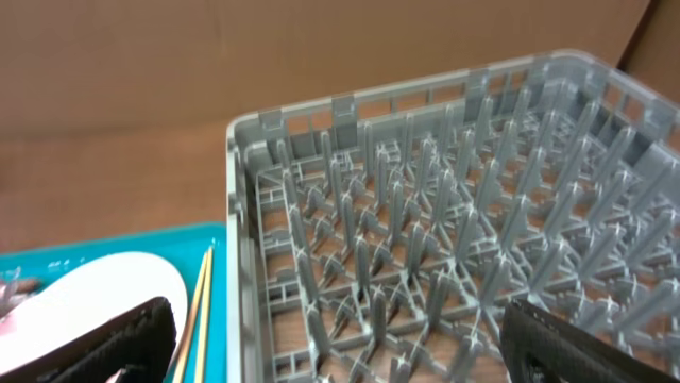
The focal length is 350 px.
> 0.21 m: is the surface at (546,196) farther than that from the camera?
Yes
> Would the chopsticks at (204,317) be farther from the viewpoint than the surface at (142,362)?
Yes
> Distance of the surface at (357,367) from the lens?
0.301 m
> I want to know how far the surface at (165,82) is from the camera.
0.570 m
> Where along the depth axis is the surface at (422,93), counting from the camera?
0.476 m
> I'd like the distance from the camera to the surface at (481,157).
0.472 m
